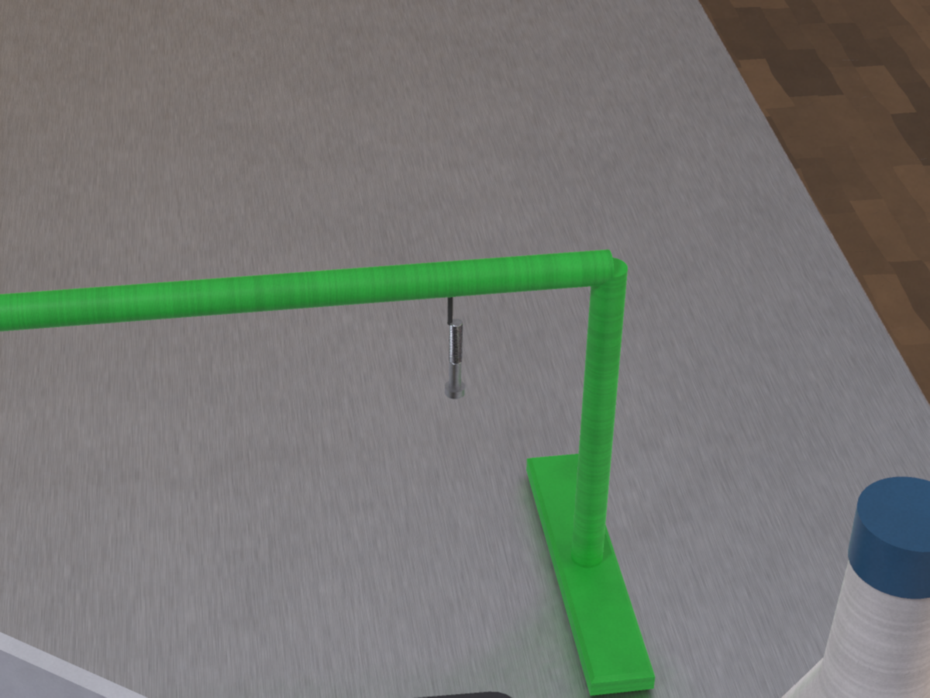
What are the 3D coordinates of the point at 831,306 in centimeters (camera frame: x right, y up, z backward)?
(22.0, 2.5, -107.7)

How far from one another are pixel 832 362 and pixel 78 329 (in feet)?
1.437

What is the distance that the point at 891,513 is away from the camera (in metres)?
0.477

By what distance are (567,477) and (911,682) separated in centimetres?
44.0

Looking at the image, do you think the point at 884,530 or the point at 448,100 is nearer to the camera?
the point at 884,530

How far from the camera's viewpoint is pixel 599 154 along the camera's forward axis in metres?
1.215

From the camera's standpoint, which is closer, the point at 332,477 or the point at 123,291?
the point at 123,291

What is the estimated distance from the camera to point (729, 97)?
1283mm

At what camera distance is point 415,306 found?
1.069 metres

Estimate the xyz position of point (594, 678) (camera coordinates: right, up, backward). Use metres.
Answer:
(0.059, -0.150, -0.817)

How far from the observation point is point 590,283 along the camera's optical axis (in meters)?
0.772

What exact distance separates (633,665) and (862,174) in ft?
7.446

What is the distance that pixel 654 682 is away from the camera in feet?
2.698

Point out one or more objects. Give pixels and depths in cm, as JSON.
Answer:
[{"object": "bolt", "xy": [455, 361], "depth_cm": 79.1}]

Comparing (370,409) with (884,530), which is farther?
(370,409)

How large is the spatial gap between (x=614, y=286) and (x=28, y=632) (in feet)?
1.067

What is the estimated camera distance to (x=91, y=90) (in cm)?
127.5

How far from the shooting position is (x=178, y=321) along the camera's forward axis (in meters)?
1.053
